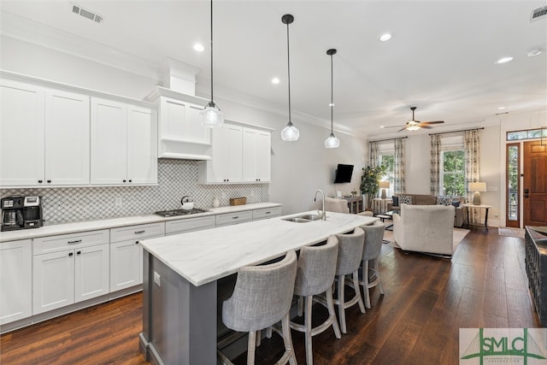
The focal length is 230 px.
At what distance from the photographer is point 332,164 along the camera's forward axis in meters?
7.33

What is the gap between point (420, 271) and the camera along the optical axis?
12.1 ft

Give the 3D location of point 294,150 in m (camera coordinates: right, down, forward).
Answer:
(0.53, -0.83, 5.92)

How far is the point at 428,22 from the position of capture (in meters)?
2.58

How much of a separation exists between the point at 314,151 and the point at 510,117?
17.9 ft

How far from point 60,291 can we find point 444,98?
23.6 ft

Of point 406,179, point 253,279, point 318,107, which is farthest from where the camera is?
point 406,179

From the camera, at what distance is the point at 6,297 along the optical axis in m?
2.18

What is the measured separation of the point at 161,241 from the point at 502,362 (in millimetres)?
2936

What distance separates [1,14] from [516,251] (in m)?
8.46

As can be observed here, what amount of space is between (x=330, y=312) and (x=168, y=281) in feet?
4.66

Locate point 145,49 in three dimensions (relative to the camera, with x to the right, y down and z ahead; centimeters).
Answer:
(-168, -175, 304)

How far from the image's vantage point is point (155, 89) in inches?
126

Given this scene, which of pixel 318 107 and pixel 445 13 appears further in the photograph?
pixel 318 107

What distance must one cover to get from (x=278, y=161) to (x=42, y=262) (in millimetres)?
4195

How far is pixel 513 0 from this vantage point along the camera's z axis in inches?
89.0

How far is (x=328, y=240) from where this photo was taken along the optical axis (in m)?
2.05

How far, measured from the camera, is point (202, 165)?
3.97 meters

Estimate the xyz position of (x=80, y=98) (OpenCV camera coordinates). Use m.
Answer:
(-2.25, -0.98, 2.71)

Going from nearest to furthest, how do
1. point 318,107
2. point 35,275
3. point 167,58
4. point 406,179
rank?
point 35,275, point 167,58, point 318,107, point 406,179

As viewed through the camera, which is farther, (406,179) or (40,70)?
(406,179)

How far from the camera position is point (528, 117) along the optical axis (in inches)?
243

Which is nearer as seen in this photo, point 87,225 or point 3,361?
point 3,361
